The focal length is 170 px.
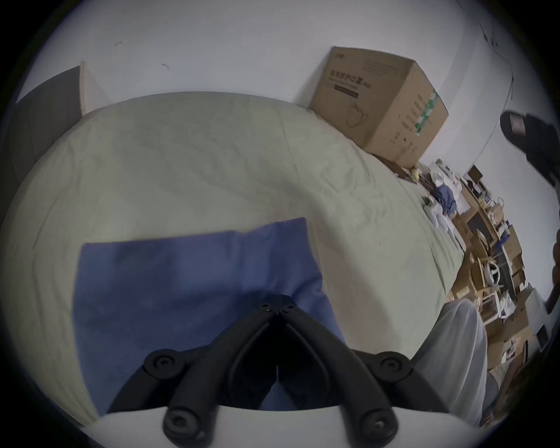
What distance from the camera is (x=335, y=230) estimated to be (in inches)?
8.86

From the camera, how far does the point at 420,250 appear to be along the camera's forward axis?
0.942 feet

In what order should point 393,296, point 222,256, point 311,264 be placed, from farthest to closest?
point 393,296 → point 311,264 → point 222,256

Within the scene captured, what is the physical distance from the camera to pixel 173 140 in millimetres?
248

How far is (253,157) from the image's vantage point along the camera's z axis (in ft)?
0.910

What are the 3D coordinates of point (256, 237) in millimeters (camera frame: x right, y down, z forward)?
(-24, 13, 168)

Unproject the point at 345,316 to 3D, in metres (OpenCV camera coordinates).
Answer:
(0.069, 0.097, 0.150)

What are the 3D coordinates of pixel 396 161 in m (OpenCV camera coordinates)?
(0.634, -0.343, 0.717)

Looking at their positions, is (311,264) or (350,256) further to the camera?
(350,256)

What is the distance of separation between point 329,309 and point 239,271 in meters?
0.091

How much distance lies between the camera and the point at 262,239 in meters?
0.168

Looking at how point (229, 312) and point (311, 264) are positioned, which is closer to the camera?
point (229, 312)

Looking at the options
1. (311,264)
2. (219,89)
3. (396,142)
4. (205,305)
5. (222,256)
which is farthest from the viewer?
(219,89)

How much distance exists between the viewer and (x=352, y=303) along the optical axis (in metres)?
0.162

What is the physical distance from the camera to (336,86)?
679 mm

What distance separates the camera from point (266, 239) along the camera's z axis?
6.66 inches

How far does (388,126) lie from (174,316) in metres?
0.839

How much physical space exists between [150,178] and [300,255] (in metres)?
0.222

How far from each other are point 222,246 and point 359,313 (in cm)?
16.4

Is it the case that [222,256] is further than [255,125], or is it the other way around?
[255,125]

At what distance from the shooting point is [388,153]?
655mm

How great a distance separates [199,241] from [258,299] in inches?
3.02

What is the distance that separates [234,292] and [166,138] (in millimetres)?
316
